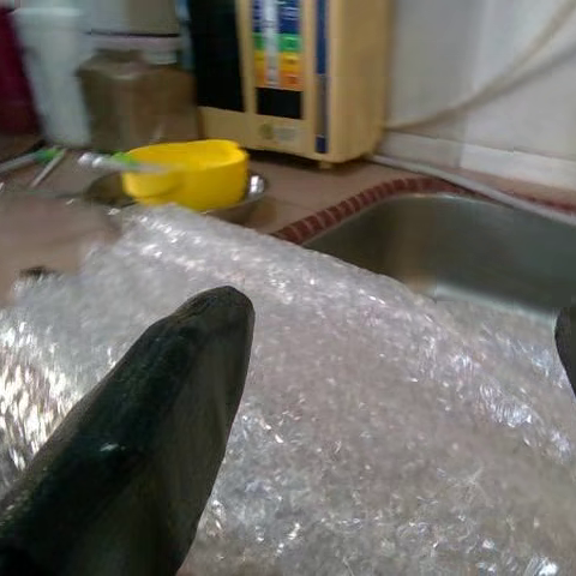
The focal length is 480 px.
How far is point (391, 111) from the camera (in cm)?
68.5
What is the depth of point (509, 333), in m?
0.240
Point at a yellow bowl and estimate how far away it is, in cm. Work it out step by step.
Location: (207, 179)
Opposite edges: (123, 175), (246, 175)
Span in the image = 246 - 123 = 123 px
Real span ~ 10.4 cm
Distance = focal length * real span / span in the image = 480 * 10.4 / 123 = 40.6 cm
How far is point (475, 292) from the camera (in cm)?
62.0
